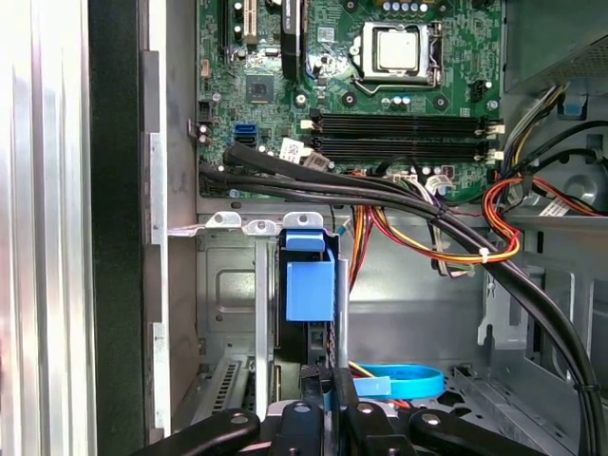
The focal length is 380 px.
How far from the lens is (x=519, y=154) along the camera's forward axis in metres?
0.302

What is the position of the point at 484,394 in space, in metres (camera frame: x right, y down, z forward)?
(0.134, 0.121, 0.279)

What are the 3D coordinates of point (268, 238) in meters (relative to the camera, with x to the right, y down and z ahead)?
(-0.016, 0.003, 0.167)

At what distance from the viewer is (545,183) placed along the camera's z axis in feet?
0.877

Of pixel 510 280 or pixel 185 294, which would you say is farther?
pixel 185 294

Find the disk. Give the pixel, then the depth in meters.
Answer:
[310,289], 0.164 meters

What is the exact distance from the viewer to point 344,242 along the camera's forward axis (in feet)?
1.053

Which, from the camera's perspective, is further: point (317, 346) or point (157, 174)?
point (317, 346)

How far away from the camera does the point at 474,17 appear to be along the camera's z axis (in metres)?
0.302

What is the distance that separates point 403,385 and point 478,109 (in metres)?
0.241

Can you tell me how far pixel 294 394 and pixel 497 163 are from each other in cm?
25.1

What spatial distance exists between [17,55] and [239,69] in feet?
0.600

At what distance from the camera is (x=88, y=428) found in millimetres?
317

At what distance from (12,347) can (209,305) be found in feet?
0.553

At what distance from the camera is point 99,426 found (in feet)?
0.478

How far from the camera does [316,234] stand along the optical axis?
163mm

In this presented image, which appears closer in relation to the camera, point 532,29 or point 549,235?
point 549,235

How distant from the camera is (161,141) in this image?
14.9cm
